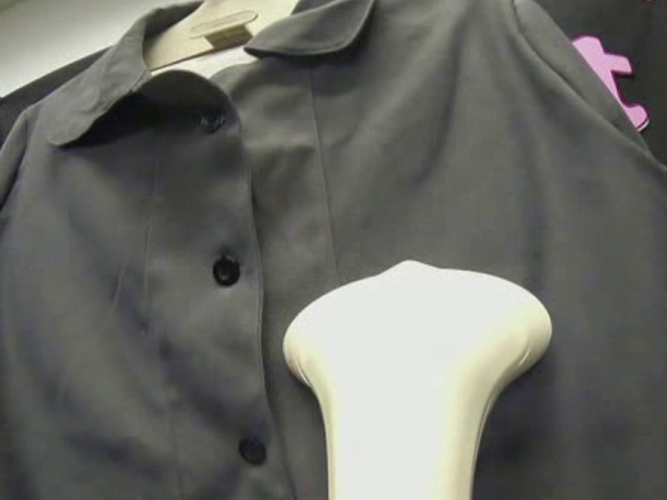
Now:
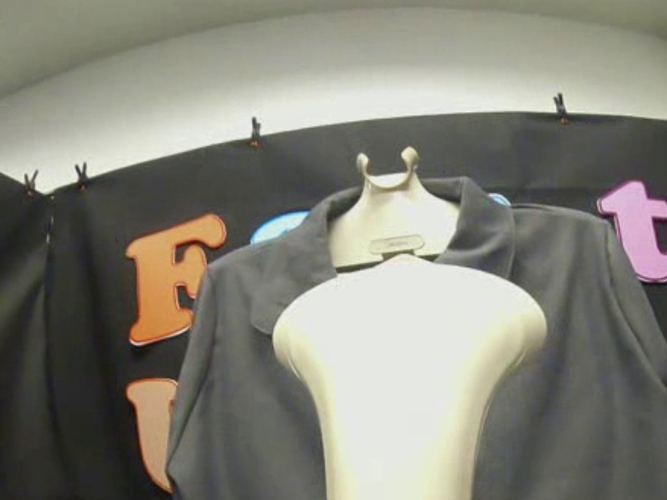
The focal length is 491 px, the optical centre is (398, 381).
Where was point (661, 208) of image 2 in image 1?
[622, 63]
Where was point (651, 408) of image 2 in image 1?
[595, 167]
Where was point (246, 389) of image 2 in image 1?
[31, 220]
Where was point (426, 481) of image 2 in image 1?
moved
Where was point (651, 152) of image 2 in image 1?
[608, 23]
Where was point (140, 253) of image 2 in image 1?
hidden
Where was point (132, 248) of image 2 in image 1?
hidden
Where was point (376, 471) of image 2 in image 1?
moved
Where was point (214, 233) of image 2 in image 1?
hidden
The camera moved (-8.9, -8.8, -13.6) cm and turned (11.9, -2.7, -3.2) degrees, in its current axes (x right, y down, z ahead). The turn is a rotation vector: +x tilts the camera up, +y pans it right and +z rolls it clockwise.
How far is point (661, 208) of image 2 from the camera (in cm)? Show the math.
In image 1: (622, 63)
Lens distortion: too large to triangulate
Estimated depth ≈ 98.0 cm
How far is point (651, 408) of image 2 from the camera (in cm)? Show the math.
In image 1: (595, 167)
Lens distortion: too large to triangulate
Estimated depth ≈ 33.8 cm
